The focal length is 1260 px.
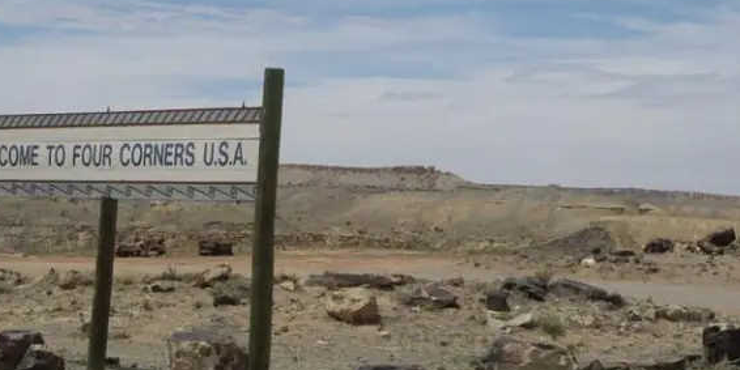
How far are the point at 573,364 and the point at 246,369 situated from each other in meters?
3.39

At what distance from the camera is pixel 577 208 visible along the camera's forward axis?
73801 mm

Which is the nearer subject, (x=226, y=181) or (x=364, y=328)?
(x=226, y=181)

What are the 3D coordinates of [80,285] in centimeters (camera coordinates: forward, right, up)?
(2372, -548, -190)

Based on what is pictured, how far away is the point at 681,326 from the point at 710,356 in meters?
5.54

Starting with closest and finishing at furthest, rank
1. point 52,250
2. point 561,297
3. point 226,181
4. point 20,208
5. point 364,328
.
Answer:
point 226,181 → point 364,328 → point 561,297 → point 52,250 → point 20,208

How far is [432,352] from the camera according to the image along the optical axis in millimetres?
16620

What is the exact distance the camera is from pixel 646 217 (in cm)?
6158

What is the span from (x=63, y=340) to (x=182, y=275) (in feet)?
28.3

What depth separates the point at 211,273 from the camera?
2326cm

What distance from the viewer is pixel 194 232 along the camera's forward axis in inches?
2376

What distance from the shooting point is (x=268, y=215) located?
38.2 ft

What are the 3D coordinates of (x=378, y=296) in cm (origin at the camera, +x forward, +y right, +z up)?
(2134, 14, -188)

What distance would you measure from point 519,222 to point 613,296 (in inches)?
1912

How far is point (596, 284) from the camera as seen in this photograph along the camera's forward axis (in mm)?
30012

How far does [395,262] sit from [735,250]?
36.5ft

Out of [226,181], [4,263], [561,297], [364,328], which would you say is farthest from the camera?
[4,263]

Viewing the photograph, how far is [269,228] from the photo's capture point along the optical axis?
11.7 m

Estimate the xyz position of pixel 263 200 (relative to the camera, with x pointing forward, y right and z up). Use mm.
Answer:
(11669, -986, -145)

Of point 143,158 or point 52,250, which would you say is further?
point 52,250

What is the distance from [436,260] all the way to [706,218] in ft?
85.4

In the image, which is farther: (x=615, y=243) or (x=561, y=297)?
(x=615, y=243)

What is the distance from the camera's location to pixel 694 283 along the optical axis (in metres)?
31.4
